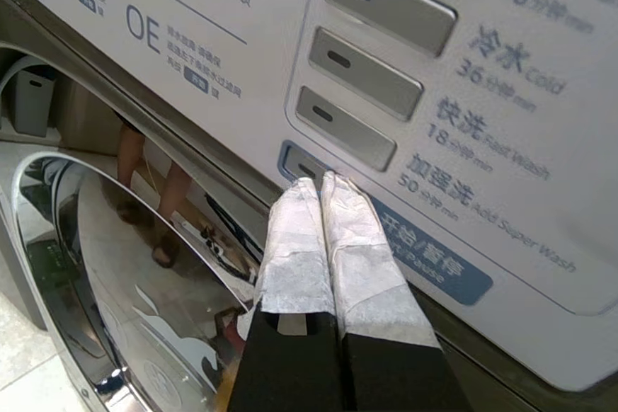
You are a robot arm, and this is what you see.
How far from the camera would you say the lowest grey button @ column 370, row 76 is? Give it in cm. 10.8 cm
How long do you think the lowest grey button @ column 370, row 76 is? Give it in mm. 30 mm
